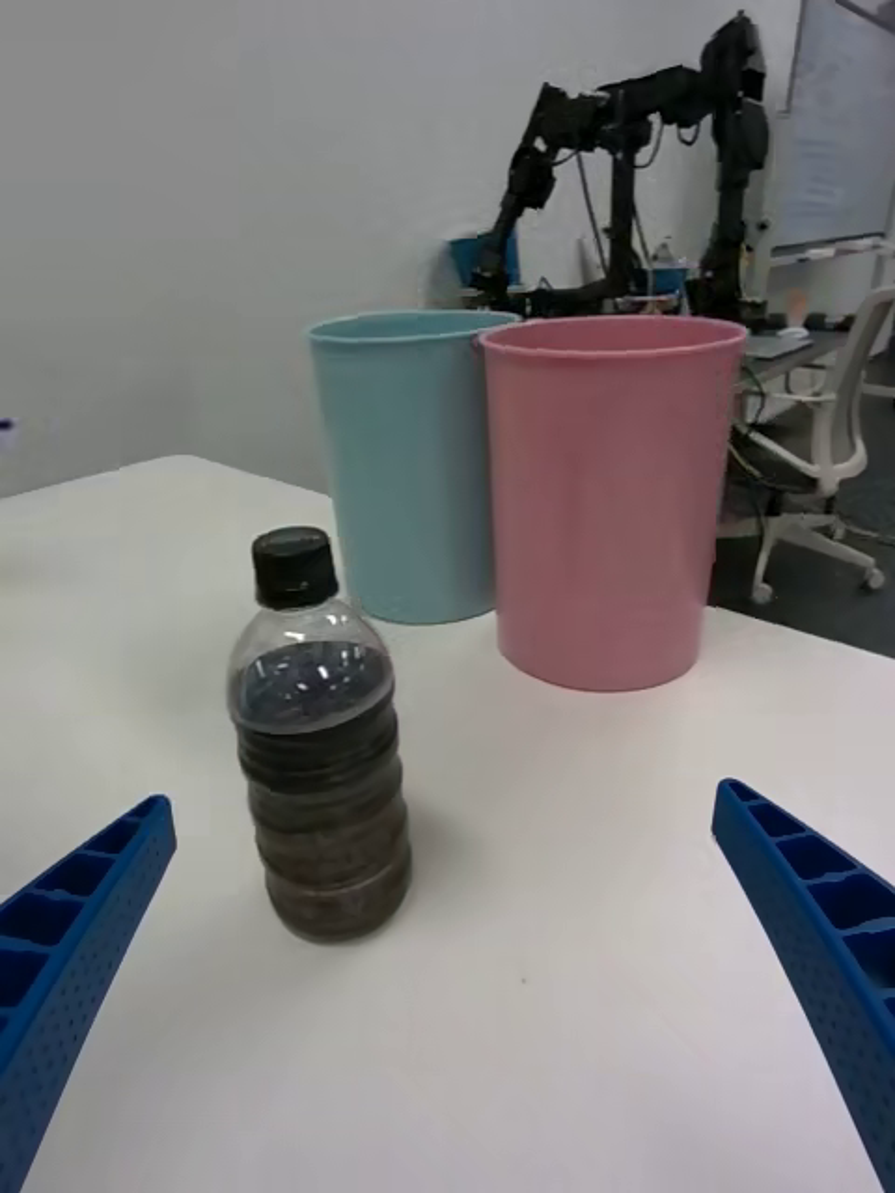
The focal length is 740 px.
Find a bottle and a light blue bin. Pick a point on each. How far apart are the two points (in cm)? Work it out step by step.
Bottle: pixel (308, 698), depth ≈ 27.3 cm
Light blue bin: pixel (405, 420), depth ≈ 51.0 cm
Offset in the image plane ≈ 16.4 cm
Depth offset = 51.0 − 27.3 = 23.7 cm
Distance = √(offset in the image plane² + depth offset²) = √(16.4² + 23.7²) = 28.8 cm
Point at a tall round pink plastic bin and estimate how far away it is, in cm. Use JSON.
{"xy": [606, 470], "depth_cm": 42.1}
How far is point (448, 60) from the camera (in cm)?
187.7
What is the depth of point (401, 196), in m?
1.896
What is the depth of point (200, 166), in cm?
151.3
